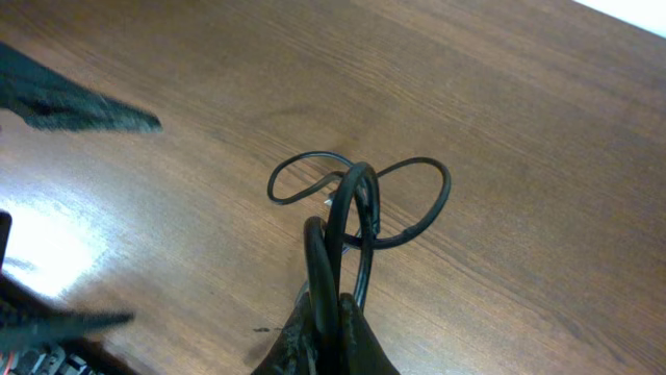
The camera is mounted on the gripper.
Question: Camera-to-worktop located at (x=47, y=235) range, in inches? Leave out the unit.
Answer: 18.3

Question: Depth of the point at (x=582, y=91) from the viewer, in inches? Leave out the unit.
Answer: 18.0

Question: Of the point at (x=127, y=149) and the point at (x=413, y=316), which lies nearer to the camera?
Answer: point at (x=413, y=316)

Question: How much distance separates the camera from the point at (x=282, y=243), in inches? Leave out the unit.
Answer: 17.4

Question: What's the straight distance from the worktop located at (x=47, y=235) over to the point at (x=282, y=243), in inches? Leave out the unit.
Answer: 13.0

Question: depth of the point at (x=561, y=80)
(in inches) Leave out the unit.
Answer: 18.2

